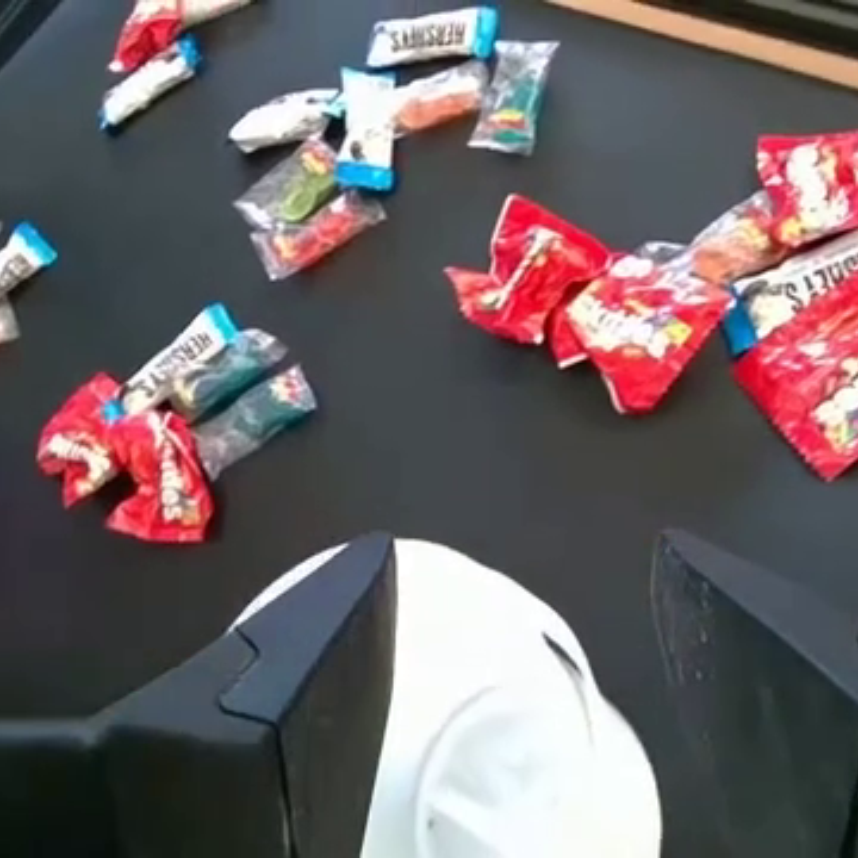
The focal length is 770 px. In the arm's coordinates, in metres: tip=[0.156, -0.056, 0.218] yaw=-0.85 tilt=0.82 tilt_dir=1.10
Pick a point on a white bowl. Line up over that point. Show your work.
White bowl: at (496, 718)
Where the gripper would land: (696, 676)
Gap right in the picture ≈ -0.082 m
Gap up in the picture ≈ -0.016 m
Picture right, in the arm's axes = (cos(yaw), sin(yaw)) = (cos(-0.85), sin(-0.85)) = (0.660, -0.751)
Picture up, in the arm's axes = (-sin(yaw), cos(yaw)) = (0.751, 0.660)
Move = gap right · picture right + gap up · picture up = -0.082 · (0.660, -0.751) + (-0.016) · (0.751, 0.660) = (-0.066, 0.051) m
Target = tip + move = (0.156, -0.056) + (-0.066, 0.051) = (0.090, -0.005) m
Distance to move = √((-0.066)² + 0.051²) = 0.083 m
Already lined up (within 0.02 m)? 0.083 ≥ 0.02, so no
